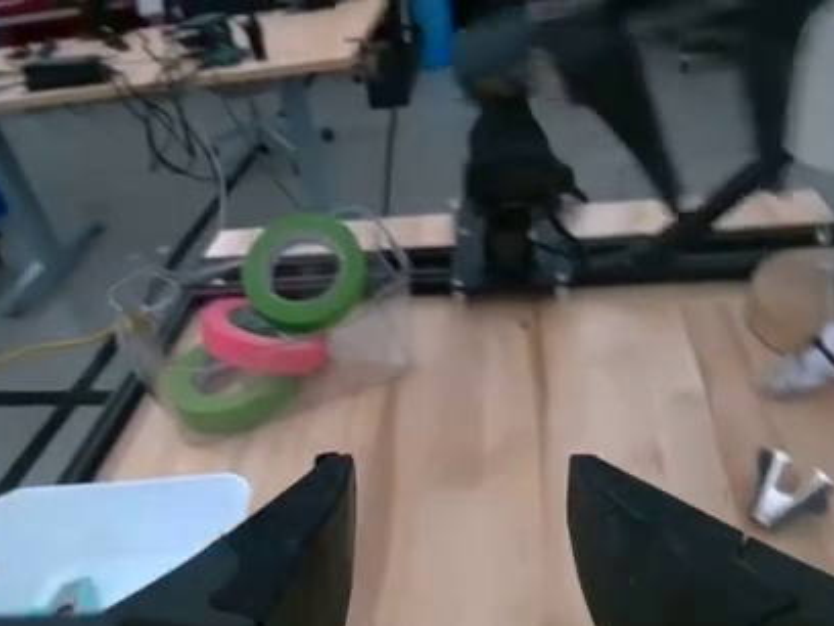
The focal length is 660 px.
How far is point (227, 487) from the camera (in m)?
0.450
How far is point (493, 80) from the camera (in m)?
0.267
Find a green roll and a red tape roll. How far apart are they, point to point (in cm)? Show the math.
Green roll: at (303, 316), depth ≈ 61.8 cm
Red tape roll: at (266, 354), depth ≈ 59.2 cm
Gap across the image ≈ 4.7 cm
Depth gap = 61.8 − 59.2 = 2.6 cm
Straight-line distance = √(gap across the image² + depth gap²) = √(4.7² + 2.6²) = 5.4 cm
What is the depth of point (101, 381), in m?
2.134
